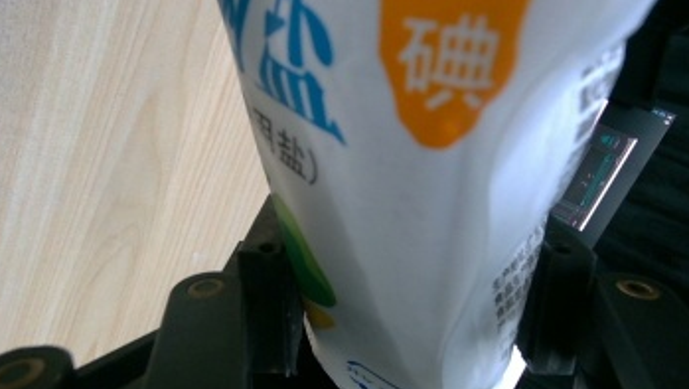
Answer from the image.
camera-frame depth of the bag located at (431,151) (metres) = 0.051
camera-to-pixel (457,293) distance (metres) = 0.065
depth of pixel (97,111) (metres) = 0.186
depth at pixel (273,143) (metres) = 0.062
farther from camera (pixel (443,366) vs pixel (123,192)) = pixel (123,192)
